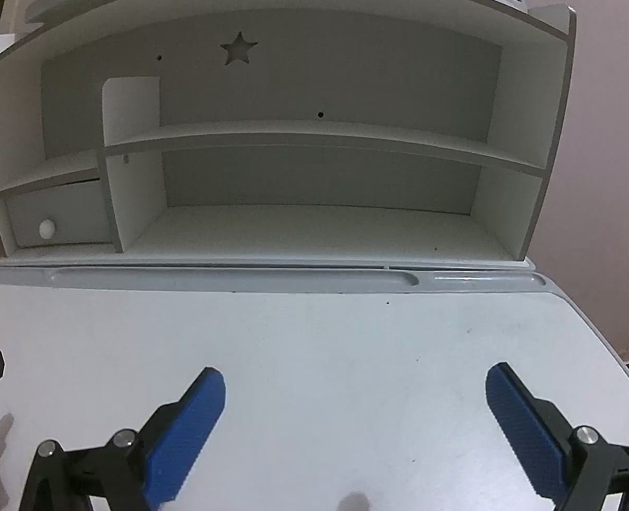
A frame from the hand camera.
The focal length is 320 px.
| distant one of pixel <564, 153>, pixel <195, 360> | Pixel <564, 153> |
| depth to pixel <131, 256> | 31.1 centimetres |
| pixel <259, 123> z-depth | 34.6 centimetres |
| farther from camera (pixel <239, 61> vs pixel <476, 21>) | Pixel <239, 61> |
| lens-to-pixel <374, 135> distance | 28.9 centimetres |
| pixel <131, 256>–pixel <476, 21> distance | 46.8 centimetres |
